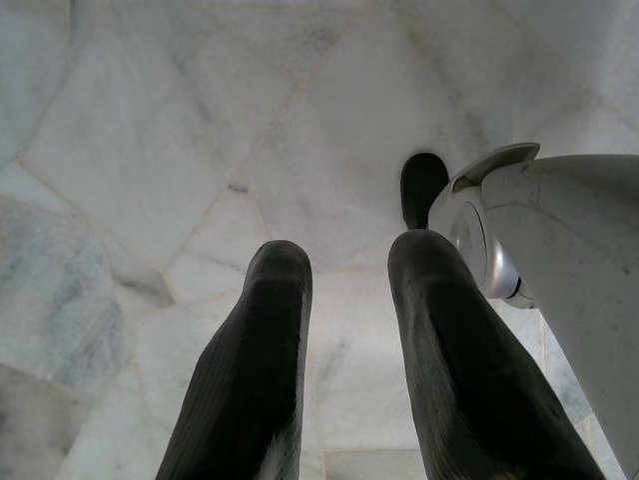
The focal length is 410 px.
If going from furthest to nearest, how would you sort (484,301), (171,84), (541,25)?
(171,84) → (541,25) → (484,301)

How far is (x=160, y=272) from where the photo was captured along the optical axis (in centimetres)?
66.6

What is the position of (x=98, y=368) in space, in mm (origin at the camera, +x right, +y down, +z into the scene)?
(-399, 232, 712)

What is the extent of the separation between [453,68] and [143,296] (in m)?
0.604

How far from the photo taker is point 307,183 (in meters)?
0.607

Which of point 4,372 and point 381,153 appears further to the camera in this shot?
point 4,372

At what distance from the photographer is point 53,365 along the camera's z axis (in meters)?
0.724

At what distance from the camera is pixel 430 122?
22.48 inches

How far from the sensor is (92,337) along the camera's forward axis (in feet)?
2.307

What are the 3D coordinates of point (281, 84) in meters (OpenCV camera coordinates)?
(-0.059, -0.225, 0.583)

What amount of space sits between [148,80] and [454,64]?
454mm

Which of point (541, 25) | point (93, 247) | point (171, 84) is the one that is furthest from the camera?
point (93, 247)

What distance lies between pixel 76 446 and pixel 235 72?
2.409ft

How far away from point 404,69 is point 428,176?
6.08 inches

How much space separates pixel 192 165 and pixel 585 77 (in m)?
0.580

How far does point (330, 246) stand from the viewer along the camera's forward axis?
0.622 metres

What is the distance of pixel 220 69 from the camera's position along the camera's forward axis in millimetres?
593

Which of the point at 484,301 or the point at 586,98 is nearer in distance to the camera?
the point at 484,301

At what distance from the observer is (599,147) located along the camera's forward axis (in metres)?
0.554

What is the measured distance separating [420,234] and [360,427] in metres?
0.654

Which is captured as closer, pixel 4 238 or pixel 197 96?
pixel 197 96

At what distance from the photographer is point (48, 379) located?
731 mm

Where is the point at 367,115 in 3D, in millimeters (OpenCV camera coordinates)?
(67, -178, 578)
